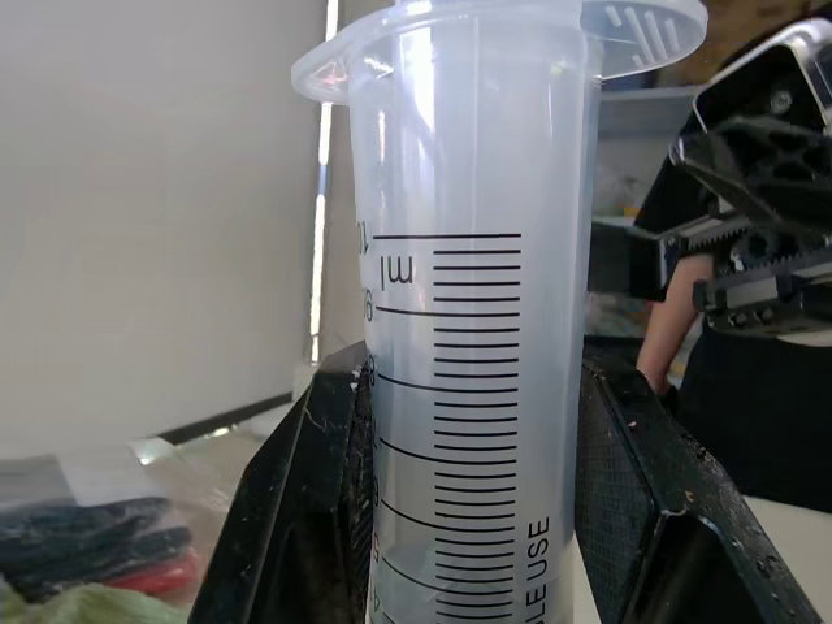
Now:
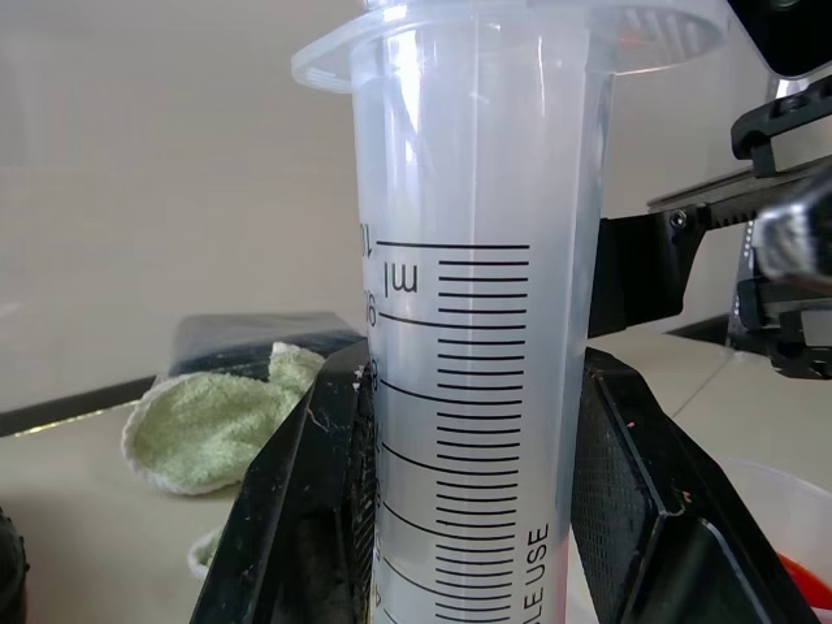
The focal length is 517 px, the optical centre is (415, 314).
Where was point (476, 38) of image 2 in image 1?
moved
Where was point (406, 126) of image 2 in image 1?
moved
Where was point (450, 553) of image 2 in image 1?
moved
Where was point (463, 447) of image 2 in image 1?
moved
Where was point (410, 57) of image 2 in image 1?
moved
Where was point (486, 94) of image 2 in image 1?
moved
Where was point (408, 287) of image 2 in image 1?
moved
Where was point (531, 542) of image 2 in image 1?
moved
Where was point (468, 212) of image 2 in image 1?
moved
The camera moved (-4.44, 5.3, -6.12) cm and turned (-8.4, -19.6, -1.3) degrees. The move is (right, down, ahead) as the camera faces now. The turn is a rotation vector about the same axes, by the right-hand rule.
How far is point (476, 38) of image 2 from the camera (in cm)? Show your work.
In image 1: it moved, so can't triangulate
Depth by eye ~ 6.4 cm
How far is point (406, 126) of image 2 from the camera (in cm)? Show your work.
In image 1: it moved, so can't triangulate
Depth by eye ~ 6.9 cm
